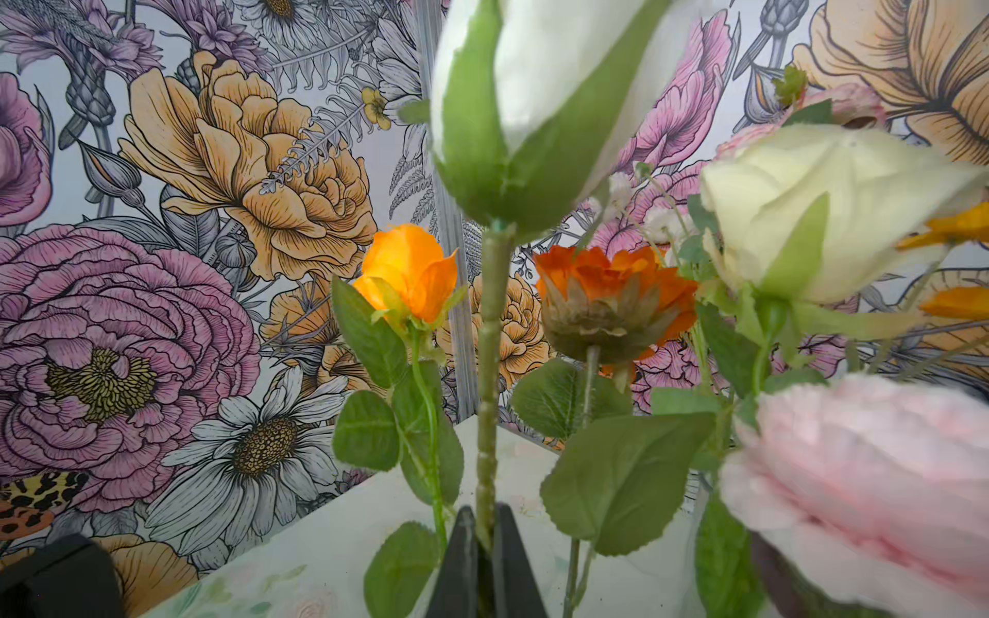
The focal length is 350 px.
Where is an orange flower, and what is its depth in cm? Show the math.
Pixel: (407, 264)
Endpoints: (366, 255), (453, 291)
Span in pixels = √((453 - 366)² + (291 - 255)²) = 94 px
Real span ≈ 5.2 cm
Depth = focal length · real span / span in pixels = 350 · 5.2 / 94 = 19.4 cm
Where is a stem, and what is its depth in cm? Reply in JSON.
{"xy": [492, 305], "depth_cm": 7.1}
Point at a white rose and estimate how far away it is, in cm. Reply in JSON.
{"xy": [891, 185], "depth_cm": 10.3}
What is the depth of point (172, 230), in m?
0.479
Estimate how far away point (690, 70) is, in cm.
43.3
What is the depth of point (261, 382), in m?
0.579
